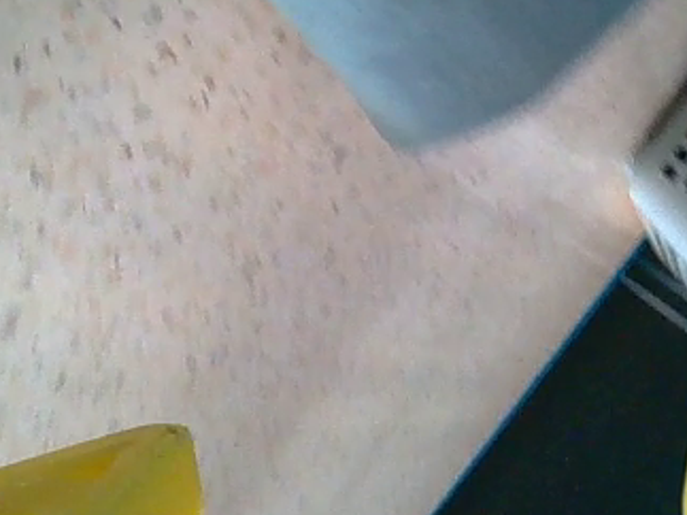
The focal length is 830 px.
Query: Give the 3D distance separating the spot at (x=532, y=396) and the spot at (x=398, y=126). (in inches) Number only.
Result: 19.9
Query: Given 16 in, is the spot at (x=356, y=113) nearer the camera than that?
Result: Yes.
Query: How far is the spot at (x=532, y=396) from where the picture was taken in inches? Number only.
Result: 24.8
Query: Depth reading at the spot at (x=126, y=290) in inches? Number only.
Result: 7.4
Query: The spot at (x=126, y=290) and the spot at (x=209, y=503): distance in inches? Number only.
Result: 5.1
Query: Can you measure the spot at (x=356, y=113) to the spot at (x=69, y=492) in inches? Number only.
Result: 5.6
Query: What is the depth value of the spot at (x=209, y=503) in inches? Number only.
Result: 11.5
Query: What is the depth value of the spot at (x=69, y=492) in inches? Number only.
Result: 3.1
